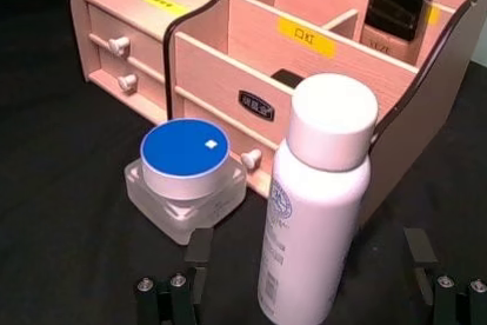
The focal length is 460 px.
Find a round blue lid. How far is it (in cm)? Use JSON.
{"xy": [186, 146], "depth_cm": 28.4}
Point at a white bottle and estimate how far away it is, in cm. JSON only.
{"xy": [321, 164], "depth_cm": 18.5}
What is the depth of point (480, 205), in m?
0.34
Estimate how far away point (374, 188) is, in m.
0.29
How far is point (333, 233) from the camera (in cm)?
20.3
